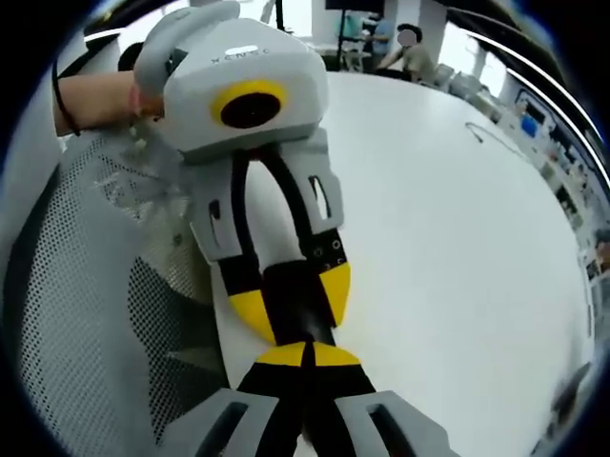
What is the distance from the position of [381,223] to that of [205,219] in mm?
159

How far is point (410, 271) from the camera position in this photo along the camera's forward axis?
0.543 ft

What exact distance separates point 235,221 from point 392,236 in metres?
0.144

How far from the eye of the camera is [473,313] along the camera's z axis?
142 millimetres

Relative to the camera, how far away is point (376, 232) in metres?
0.185

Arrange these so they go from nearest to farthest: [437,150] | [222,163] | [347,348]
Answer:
1. [222,163]
2. [347,348]
3. [437,150]

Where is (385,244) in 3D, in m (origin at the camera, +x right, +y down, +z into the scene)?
(0.075, -0.002, 0.179)

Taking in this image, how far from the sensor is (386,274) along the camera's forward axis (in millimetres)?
165

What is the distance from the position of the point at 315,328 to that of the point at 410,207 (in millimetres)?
167

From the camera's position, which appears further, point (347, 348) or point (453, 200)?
point (453, 200)

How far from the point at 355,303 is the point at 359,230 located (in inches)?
2.73

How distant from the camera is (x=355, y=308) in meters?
0.151

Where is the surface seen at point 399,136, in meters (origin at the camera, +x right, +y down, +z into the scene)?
(0.161, -0.187, 0.281)

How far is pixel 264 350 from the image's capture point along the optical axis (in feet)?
0.436

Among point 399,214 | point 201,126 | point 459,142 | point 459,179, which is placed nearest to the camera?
point 201,126

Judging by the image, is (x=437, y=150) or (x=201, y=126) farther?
(x=437, y=150)

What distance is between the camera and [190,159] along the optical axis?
8.7 cm

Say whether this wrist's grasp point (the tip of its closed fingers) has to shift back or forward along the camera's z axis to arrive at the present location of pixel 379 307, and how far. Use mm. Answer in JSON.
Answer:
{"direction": "forward", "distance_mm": 23}

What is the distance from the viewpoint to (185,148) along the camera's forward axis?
0.073 metres

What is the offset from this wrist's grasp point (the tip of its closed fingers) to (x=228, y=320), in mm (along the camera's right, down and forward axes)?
(-72, 3, 15)

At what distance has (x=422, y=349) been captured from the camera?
0.131 m

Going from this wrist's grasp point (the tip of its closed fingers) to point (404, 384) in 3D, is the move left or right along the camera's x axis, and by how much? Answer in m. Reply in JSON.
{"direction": "right", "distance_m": 0.067}

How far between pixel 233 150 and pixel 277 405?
0.116 metres

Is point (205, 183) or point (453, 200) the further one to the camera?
point (453, 200)

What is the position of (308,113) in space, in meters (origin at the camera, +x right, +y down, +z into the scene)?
(0.001, -0.058, 0.074)

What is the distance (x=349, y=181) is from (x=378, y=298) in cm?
13.4

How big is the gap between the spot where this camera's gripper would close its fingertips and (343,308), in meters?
0.019
